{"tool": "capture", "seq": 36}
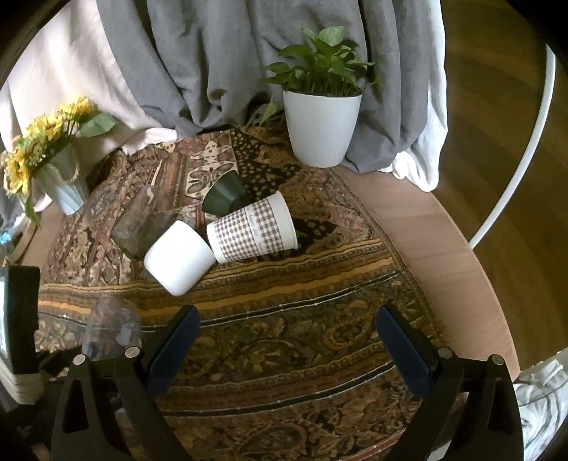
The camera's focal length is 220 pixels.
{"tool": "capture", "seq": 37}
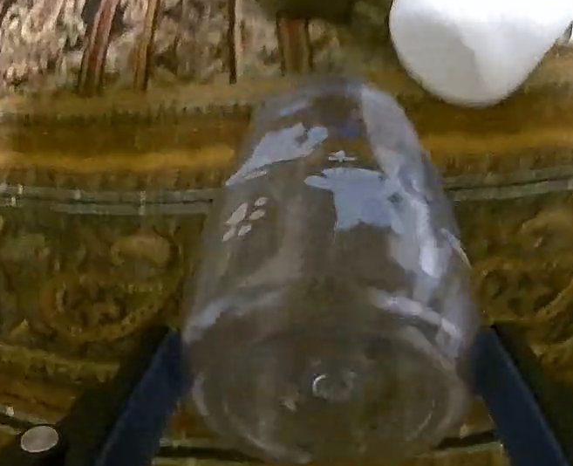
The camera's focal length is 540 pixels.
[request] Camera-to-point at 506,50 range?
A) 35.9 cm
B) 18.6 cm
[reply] B)
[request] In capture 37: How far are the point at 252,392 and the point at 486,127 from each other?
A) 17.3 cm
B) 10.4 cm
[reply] A)
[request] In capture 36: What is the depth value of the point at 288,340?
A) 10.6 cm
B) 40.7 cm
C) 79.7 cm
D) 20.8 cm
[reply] D)
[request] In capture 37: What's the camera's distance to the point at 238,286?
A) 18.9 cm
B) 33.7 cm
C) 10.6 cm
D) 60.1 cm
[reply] C)
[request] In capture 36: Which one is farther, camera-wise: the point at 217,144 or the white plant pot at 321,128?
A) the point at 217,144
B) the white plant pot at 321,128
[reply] A)
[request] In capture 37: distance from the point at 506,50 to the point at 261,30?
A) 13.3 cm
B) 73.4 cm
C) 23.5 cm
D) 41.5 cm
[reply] A)
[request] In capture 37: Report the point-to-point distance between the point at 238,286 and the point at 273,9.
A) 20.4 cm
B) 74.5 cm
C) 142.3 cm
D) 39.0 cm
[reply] A)
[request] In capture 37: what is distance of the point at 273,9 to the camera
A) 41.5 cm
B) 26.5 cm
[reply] B)
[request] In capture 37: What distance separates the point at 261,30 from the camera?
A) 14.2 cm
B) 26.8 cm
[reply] B)
